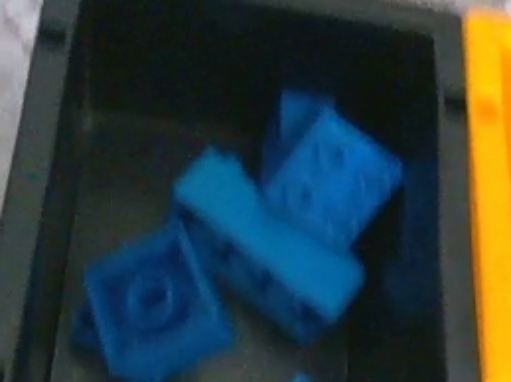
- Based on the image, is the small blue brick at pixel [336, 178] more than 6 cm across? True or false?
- false
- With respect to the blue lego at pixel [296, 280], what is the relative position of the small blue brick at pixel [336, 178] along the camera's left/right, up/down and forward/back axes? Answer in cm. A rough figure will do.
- 1 cm right, 3 cm up, 0 cm back
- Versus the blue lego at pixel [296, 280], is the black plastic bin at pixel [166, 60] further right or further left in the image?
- left
